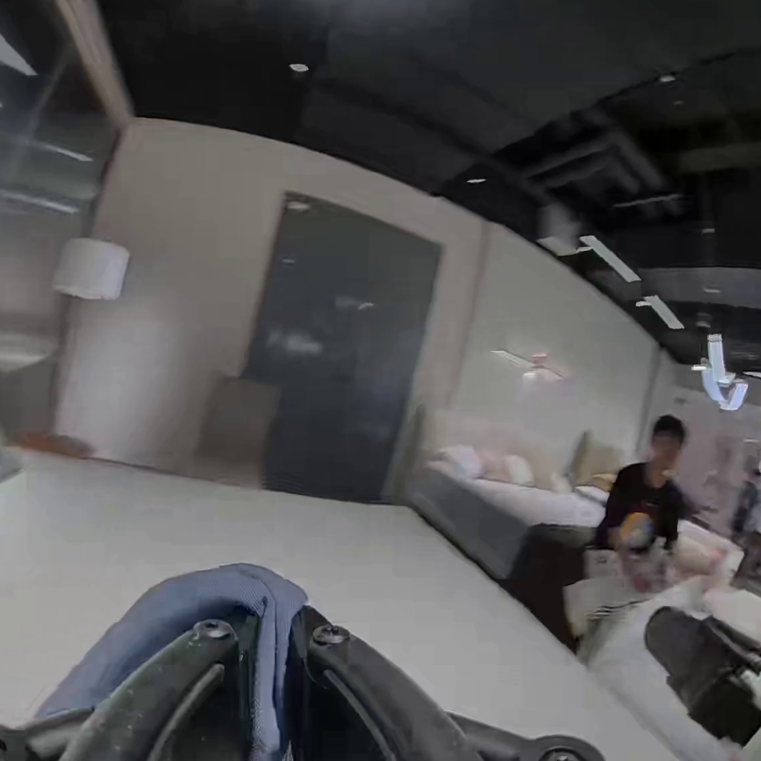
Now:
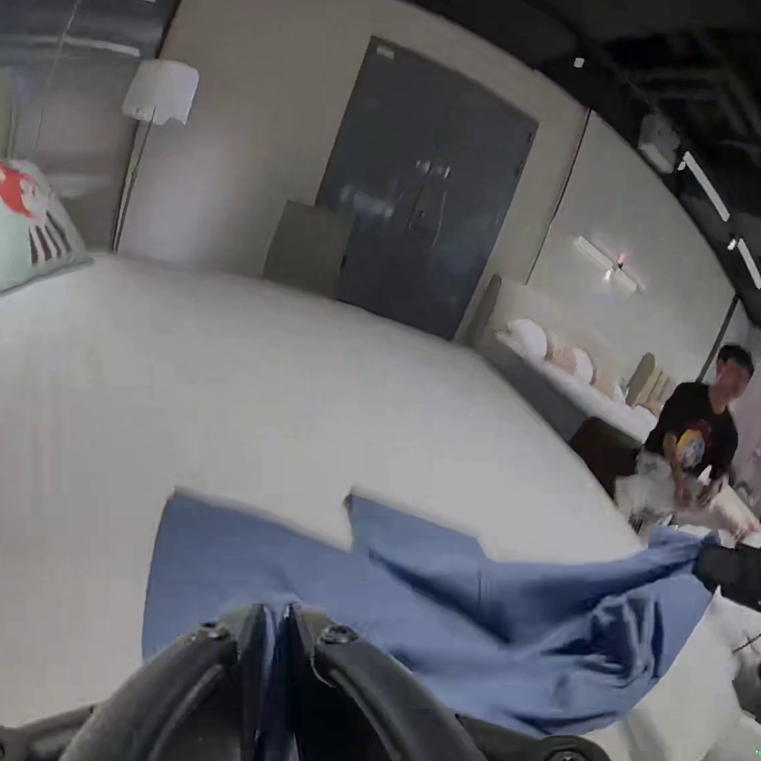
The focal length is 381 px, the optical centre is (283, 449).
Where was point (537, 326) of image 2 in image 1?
[467, 447]
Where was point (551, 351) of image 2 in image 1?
[485, 467]
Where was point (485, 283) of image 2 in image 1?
[411, 417]
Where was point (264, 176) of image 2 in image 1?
[190, 345]
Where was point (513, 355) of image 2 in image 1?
[447, 481]
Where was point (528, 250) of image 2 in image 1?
[449, 374]
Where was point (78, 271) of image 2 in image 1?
[8, 483]
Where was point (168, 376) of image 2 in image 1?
[93, 634]
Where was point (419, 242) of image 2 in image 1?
[344, 390]
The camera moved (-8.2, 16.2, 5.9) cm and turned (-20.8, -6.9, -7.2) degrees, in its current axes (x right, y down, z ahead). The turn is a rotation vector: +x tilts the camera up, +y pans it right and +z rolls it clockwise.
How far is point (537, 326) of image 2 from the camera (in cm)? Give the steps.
Same point in image 1: (467, 447)
Lens distortion: too large to triangulate
Estimated depth ≈ 249.1 cm
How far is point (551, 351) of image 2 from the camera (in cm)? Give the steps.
Same point in image 1: (485, 467)
Lens distortion: too large to triangulate
Estimated depth ≈ 236.2 cm
